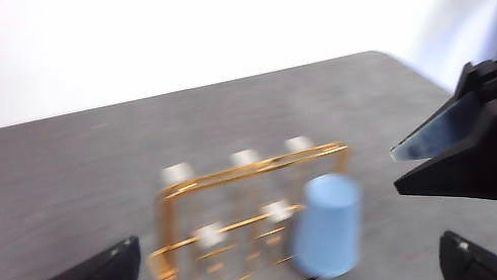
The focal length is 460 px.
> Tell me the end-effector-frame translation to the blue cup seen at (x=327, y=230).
Right 0.042 metres, down 0.195 metres, forward 0.352 metres.
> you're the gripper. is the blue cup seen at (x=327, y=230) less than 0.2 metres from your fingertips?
No.
